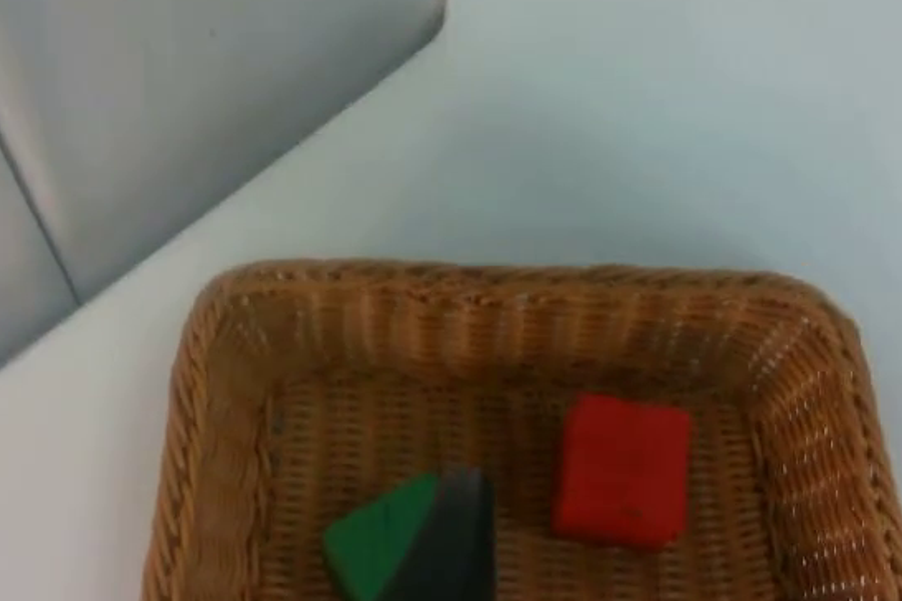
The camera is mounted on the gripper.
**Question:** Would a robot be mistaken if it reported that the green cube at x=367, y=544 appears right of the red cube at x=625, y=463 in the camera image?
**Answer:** Yes.

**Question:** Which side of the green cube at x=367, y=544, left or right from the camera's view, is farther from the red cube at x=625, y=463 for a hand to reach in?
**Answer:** Left.

